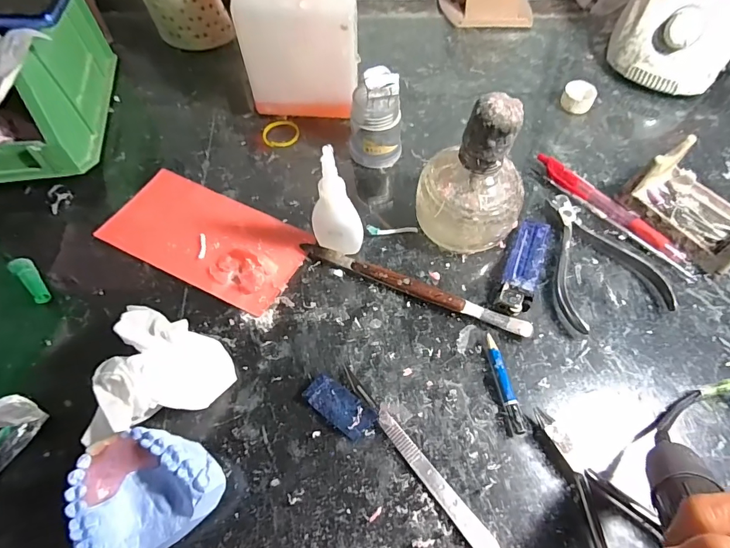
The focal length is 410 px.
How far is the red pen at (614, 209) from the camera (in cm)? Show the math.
Edge pixels: (537, 160), (694, 268)
Actual span across the view ≈ 15.3 cm
Span in pixels = √((694 − 537)² + (268 − 160)²) = 191 px
Distance from the camera = focal length × actual span / span in pixels = 410 × 15.3 / 191 = 32.8 cm
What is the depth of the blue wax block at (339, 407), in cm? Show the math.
Edge pixels: (310, 383), (371, 432)
Actual span across the view ≈ 4.8 cm
Span in pixels = √((371 − 310)² + (432 − 383)²) = 78 px
Distance from the camera = focal length × actual span / span in pixels = 410 × 4.8 / 78 = 25.2 cm
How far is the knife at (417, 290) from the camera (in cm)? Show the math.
Edge pixels: (301, 245), (532, 334)
Actual span across the view ≈ 17.6 cm
Span in pixels = √((532 − 301)² + (334 − 245)²) = 248 px
Distance from the camera = focal length × actual span / span in pixels = 410 × 17.6 / 248 = 29.1 cm
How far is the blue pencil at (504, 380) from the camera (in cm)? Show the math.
Edge pixels: (489, 333), (519, 436)
Actual span across the view ≈ 6.9 cm
Span in pixels = √((519 − 489)² + (436 − 333)²) = 107 px
Distance from the camera = focal length × actual span / span in pixels = 410 × 6.9 / 107 = 26.4 cm
